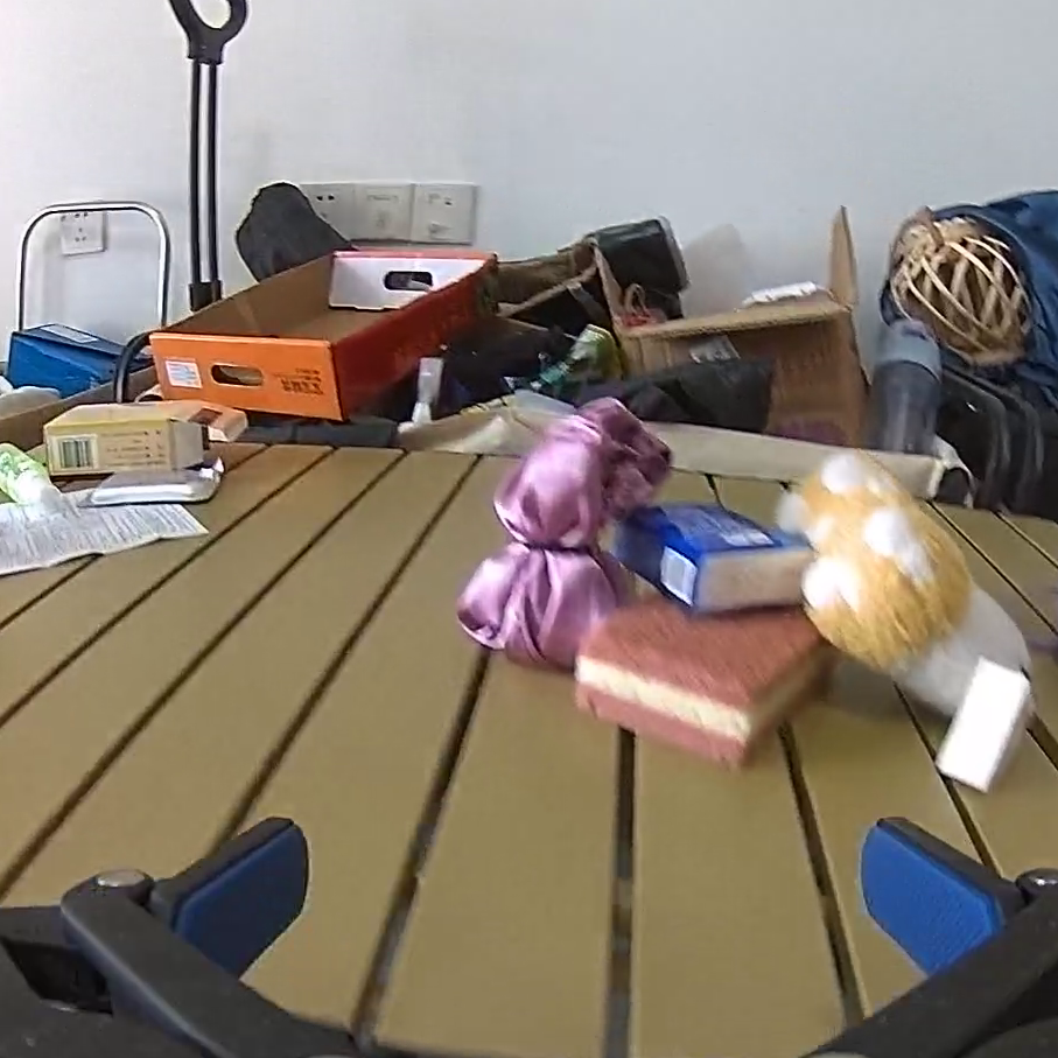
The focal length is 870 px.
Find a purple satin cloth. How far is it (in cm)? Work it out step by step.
Location: (531, 603)
Edges: (520, 661), (613, 400)
Apparent size = √((613 - 520)² + (661 - 400)²) = 277 px
Real size ≈ 11.2 cm
Distance from the camera = focal length · real size / apparent size = 870 · 11.2 / 277 = 35.2 cm
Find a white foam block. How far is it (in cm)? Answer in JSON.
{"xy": [997, 703], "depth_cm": 29.4}
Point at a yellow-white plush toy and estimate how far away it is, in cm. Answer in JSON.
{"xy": [894, 597], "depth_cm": 30.2}
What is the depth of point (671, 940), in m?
0.222
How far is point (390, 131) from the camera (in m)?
1.080
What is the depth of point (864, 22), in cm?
98.2
